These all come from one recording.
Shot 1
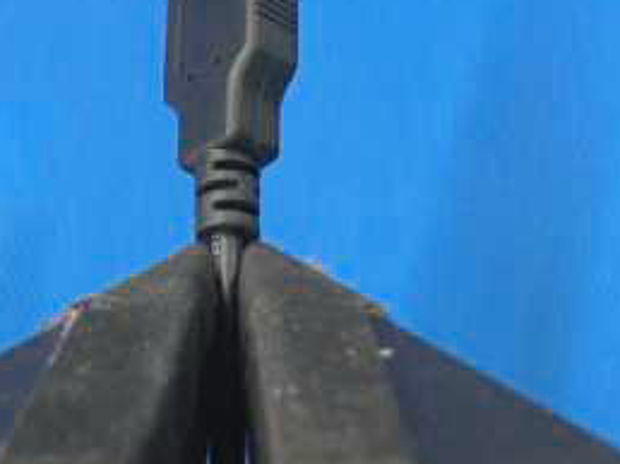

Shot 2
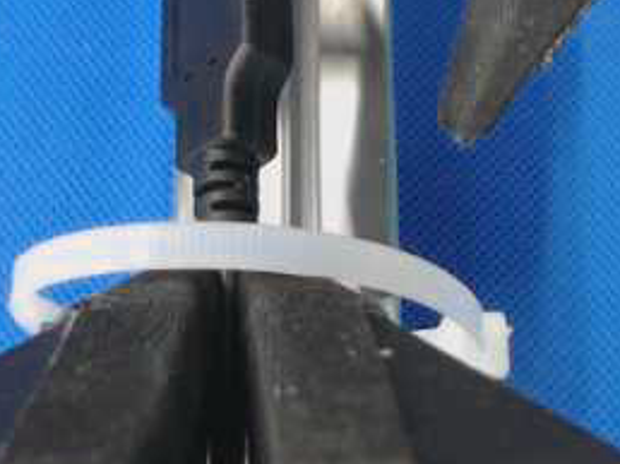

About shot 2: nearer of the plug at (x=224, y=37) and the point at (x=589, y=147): the plug at (x=224, y=37)
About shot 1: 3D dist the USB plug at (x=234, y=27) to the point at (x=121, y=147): 92 mm
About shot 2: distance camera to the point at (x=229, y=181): 145 mm
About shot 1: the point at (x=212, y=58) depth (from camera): 151 mm
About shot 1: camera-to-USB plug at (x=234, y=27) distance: 149 mm
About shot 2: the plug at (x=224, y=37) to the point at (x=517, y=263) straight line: 94 mm
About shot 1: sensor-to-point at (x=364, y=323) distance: 126 mm
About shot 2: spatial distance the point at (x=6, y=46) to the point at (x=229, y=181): 108 mm
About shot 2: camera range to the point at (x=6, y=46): 243 mm
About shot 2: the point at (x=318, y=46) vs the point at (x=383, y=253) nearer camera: the point at (x=383, y=253)
